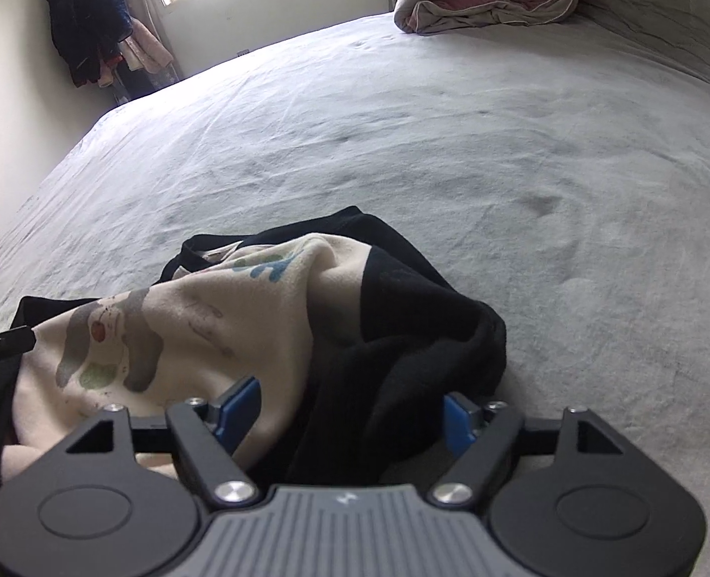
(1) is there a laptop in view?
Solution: no, there isn't
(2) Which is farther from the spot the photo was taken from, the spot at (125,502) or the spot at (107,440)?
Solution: The spot at (107,440).
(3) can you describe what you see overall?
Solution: a cream and black garment with a printed design lies crumpled in front of a dark gripper with blue pads on its fingers. behind it is a wide stretch of wrinkled pale grey fabric, with a folded bundle at the far edge. some clothes are hanging up in the top left corner.
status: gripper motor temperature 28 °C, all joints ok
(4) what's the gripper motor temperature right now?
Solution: the gripper motor is at 28 °c.
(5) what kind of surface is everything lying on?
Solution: it looks like a bed covered with a wrinkled light grey sheet.
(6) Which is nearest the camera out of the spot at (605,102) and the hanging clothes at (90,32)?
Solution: The spot at (605,102).
